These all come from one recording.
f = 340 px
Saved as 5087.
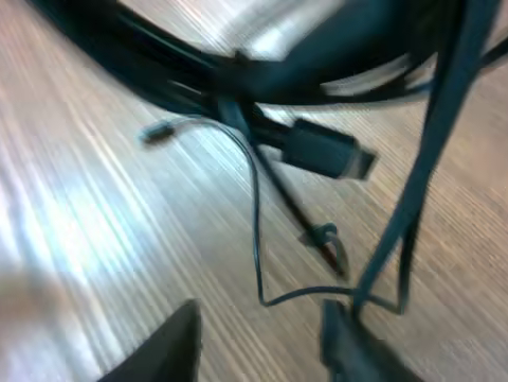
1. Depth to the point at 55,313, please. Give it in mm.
Seen from the camera, the point at 55,313 lies at a depth of 292 mm.
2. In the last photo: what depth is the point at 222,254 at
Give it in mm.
The camera sees the point at 222,254 at a depth of 266 mm.
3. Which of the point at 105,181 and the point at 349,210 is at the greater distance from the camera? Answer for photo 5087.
For the point at 105,181 versus the point at 349,210, the deeper object is the point at 105,181.
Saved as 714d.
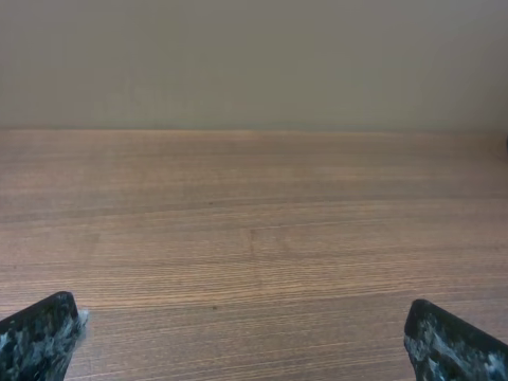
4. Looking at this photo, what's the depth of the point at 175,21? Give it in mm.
The camera depth at the point at 175,21 is 524 mm.
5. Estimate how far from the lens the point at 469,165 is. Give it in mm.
The z-distance from the camera to the point at 469,165 is 578 mm.
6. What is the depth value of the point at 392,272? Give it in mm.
From the look of it, the point at 392,272 is 353 mm from the camera.
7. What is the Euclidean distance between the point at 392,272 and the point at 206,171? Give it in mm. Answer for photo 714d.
As the crow flies, the point at 392,272 to the point at 206,171 is 273 mm.
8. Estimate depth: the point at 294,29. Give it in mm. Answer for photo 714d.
Seen from the camera, the point at 294,29 lies at a depth of 559 mm.
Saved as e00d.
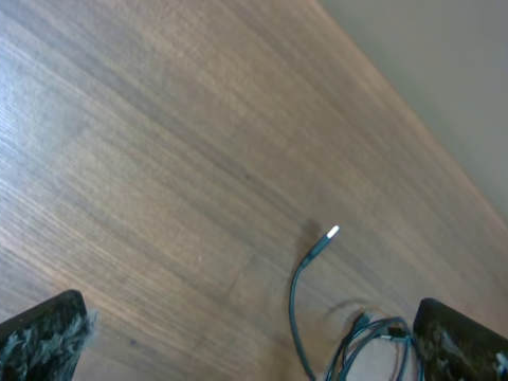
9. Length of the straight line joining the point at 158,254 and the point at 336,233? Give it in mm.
A string stretched from the point at 158,254 to the point at 336,233 would measure 178 mm.
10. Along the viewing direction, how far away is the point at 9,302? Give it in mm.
The z-distance from the camera to the point at 9,302 is 209 mm.
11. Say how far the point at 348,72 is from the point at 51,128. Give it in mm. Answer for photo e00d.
The distance from the point at 348,72 to the point at 51,128 is 310 mm.
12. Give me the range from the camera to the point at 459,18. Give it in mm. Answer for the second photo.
The point at 459,18 has a depth from the camera of 593 mm.
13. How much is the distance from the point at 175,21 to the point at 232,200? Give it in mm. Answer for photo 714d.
The actual distance between the point at 175,21 and the point at 232,200 is close to 301 mm.
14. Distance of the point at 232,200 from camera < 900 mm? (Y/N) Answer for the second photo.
Y
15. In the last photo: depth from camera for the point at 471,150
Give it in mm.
The point at 471,150 is at a depth of 461 mm.
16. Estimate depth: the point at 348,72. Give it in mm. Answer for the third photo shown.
Relative to the camera, the point at 348,72 sits at a depth of 395 mm.
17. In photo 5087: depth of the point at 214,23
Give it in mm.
From the look of it, the point at 214,23 is 322 mm from the camera.
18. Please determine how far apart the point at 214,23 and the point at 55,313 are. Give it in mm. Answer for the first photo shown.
A straight line from the point at 214,23 to the point at 55,313 would be 292 mm long.
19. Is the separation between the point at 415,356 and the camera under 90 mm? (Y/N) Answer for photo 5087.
N
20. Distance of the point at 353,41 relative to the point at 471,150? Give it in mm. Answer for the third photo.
From the point at 471,150 to the point at 353,41 it is 222 mm.
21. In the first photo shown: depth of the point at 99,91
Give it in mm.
Seen from the camera, the point at 99,91 lies at a depth of 340 mm.
